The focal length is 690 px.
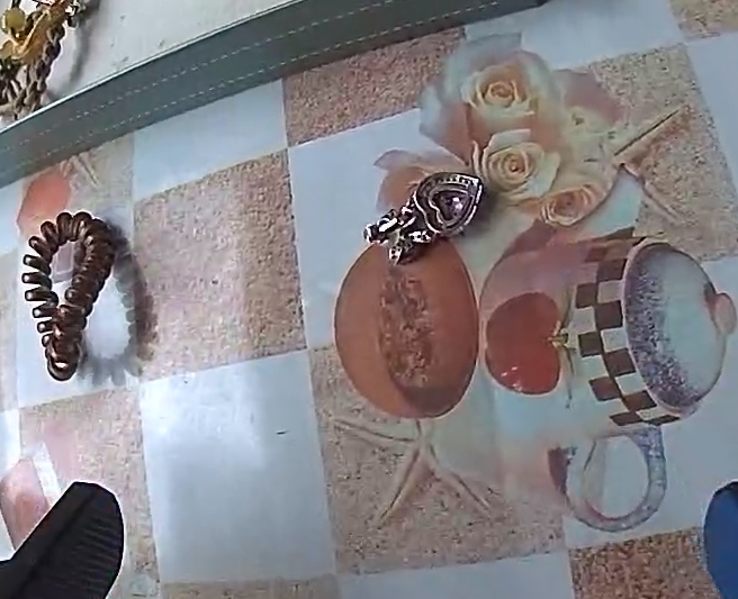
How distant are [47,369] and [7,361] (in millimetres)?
47

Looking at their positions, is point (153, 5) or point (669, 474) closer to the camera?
point (669, 474)

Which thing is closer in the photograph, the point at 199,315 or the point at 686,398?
the point at 686,398

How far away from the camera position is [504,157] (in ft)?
0.630

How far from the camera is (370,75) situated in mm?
215

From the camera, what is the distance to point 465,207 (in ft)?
0.617

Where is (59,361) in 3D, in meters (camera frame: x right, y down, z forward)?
(-0.103, 0.021, 0.214)

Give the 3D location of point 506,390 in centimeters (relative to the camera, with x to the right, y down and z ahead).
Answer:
(3.6, 2.4, 17.8)

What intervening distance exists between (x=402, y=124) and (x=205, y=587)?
6.13 inches

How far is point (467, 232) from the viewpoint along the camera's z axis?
191 mm

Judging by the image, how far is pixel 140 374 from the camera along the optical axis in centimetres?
22.3

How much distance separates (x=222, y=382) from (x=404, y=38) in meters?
0.123

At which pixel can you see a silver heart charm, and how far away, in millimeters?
[424, 216], 189 millimeters

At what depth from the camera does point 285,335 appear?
0.206m

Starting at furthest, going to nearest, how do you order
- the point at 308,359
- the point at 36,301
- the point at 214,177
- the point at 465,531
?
the point at 36,301, the point at 214,177, the point at 308,359, the point at 465,531

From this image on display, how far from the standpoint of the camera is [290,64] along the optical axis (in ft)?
0.715

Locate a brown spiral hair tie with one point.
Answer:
(82, 296)

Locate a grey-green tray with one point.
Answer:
[205, 78]

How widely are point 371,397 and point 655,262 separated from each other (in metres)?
0.085

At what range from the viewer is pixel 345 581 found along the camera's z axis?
183 mm
